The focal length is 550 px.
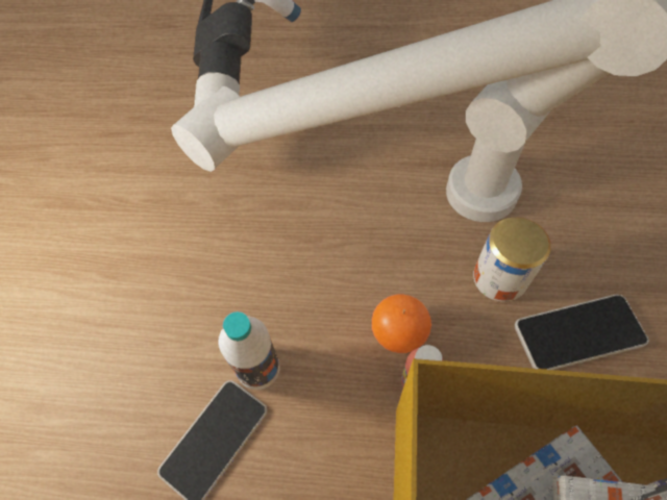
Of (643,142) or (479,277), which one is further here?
(643,142)

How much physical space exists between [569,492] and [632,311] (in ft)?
1.226

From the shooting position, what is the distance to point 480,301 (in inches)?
30.78

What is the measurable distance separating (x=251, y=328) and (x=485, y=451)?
32.5 centimetres

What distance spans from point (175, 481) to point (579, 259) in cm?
62.4

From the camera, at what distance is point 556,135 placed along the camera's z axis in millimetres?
917

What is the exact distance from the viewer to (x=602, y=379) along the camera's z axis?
50.9cm

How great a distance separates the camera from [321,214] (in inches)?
33.78

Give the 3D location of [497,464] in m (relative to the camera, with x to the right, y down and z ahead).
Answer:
(0.197, 0.258, 0.678)

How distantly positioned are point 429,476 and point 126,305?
0.475 metres

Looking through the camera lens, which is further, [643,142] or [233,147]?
[643,142]

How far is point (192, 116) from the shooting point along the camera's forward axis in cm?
72.5

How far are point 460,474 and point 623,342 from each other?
0.279m

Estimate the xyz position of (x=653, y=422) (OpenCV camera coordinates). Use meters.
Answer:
(0.348, 0.188, 0.623)

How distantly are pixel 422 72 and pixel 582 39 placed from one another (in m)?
0.150

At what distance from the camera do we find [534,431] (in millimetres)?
695

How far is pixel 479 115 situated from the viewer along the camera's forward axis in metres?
0.682

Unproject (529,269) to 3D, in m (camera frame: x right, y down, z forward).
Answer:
(0.239, 0.023, 0.690)

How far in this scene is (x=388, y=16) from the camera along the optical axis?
42.05 inches

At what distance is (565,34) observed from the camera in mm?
523
